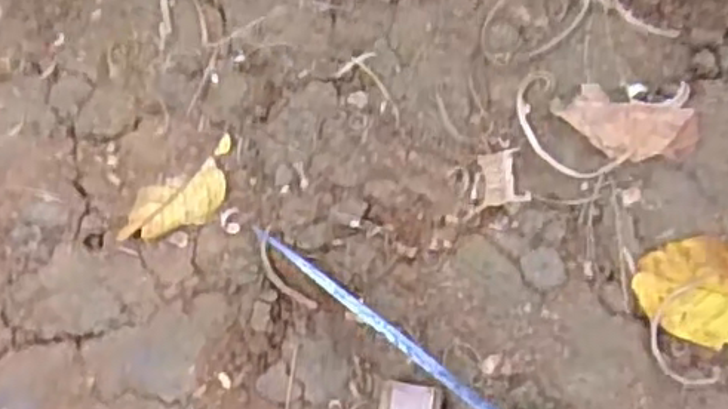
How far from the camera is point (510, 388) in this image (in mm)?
392

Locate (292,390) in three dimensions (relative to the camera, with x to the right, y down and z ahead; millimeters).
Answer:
(-31, 79, 387)

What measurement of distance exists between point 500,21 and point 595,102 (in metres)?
0.059

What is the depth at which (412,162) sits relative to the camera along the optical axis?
415 millimetres

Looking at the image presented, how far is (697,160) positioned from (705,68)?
44 millimetres

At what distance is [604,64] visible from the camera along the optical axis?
416 mm

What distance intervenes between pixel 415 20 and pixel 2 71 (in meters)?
0.198

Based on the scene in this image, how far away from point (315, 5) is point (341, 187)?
0.091m

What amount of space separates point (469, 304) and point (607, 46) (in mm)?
139

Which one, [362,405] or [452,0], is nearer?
[362,405]

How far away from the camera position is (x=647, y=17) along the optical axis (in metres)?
0.424

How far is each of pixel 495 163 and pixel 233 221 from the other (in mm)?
123

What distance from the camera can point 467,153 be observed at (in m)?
0.413

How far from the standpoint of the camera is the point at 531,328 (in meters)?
0.396

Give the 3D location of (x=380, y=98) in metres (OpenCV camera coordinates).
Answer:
(0.008, -0.050, 0.417)

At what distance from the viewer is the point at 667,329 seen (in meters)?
0.397

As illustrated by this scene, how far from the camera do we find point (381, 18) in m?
0.425

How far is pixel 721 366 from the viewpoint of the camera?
0.399 meters

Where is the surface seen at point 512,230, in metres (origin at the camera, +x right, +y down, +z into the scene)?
(0.068, 0.011, 0.406)
